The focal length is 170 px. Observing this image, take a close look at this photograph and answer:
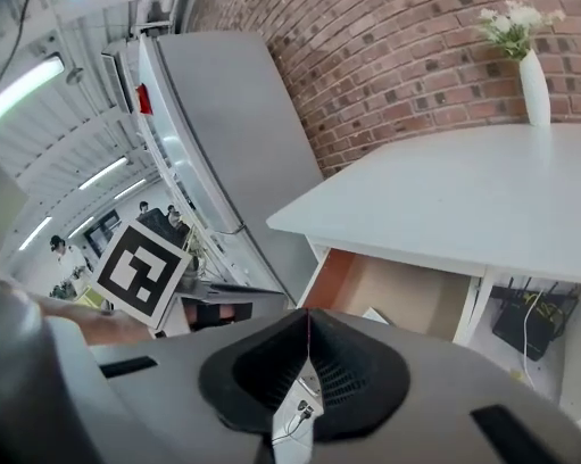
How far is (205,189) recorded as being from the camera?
1.837ft

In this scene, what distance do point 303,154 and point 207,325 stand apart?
80.5 cm

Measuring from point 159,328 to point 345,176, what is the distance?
42.0cm

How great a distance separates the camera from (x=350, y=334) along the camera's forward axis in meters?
0.067

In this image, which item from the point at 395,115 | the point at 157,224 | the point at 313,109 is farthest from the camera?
the point at 157,224

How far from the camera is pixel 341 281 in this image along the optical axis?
1.399ft

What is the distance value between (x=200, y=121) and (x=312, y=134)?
1.827 ft

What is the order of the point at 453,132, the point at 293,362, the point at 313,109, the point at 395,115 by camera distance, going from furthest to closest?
the point at 313,109
the point at 395,115
the point at 453,132
the point at 293,362

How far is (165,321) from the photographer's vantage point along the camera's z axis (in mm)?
110

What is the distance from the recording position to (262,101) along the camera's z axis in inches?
25.00

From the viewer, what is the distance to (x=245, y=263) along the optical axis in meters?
0.828

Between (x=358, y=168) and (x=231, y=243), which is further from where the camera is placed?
(x=231, y=243)

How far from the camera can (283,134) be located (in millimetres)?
715

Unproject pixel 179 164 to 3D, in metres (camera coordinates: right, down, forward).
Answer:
(-0.499, -0.296, 0.680)

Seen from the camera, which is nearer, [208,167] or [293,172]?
[208,167]

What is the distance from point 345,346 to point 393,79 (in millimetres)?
765

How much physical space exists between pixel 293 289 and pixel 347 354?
2.538 feet

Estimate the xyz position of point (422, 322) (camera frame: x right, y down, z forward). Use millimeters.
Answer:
(238, 170, 243)

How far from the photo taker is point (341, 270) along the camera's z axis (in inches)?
16.46

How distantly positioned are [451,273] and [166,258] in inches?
16.41

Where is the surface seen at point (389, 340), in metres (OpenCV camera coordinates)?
(0.040, 0.046, 0.058)

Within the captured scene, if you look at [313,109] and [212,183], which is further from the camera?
[313,109]

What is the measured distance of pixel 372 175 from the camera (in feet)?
1.042
